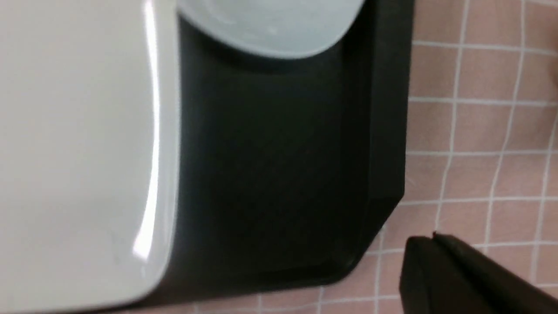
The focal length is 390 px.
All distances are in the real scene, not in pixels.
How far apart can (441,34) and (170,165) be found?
0.689ft

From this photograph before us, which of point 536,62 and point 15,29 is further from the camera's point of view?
point 536,62

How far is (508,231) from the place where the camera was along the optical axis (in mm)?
328

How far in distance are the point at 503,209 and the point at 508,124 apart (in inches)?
2.73

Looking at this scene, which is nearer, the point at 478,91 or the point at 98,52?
the point at 98,52

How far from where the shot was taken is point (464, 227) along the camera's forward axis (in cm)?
31.9

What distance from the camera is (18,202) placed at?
0.250m

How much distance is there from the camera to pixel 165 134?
0.850 feet

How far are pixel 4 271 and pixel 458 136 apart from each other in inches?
12.98

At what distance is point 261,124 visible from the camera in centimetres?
27.2

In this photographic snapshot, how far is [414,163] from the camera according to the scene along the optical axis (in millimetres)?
299

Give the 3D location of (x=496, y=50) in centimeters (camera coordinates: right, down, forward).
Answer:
(15.4, -8.4, 29.3)

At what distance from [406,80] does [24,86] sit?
236mm

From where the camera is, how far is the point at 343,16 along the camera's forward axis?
0.267m

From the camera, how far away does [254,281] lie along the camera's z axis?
0.289 m

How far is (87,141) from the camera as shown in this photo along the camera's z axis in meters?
0.251

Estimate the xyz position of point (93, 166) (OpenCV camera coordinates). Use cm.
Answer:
(-12.4, 0.2, 25.5)

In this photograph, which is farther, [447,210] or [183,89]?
[447,210]

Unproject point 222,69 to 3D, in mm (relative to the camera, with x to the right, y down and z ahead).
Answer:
(-42, -62, 259)

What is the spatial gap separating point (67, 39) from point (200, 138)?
0.097 metres

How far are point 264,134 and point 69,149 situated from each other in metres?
0.124
